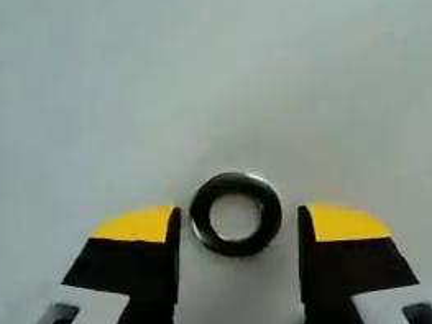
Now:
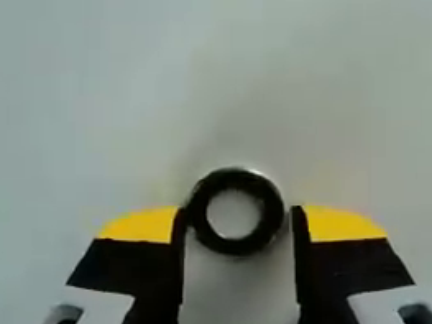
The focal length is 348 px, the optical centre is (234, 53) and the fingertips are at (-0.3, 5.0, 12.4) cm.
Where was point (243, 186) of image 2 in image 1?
[244, 190]
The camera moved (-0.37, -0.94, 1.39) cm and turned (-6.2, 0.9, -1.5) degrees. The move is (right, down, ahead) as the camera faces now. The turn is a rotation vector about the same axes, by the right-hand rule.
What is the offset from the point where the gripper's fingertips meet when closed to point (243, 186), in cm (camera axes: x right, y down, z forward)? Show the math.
In image 1: (244, 190)
Lens distortion: small
Corrected for the turn = (244, 190) rotated by (6.2, -0.9, 1.5) degrees = (235, 148)
Disparity in y = 148 - 186 = -38 px
Pixels from centre = 148 - 53 = 95 px
Depth = (focal length * move down - pixels from centre * move ahead) / disparity = (348 * (-0.94) - 95 * 1.39) / (-38) = (-327.12 - 132.05) / (-38) = -459.17 / (-38) = 12.1 cm
Right of the camera: about 0.4 cm
Down from the camera: about 4.8 cm
From the fingertips = (right, down, depth) - fingertips = (0.4, 4.8, 12.1) - (-0.3, 5.0, 12.4) = (0.7, -0.2, -0.3) cm
Between the fingers? yes
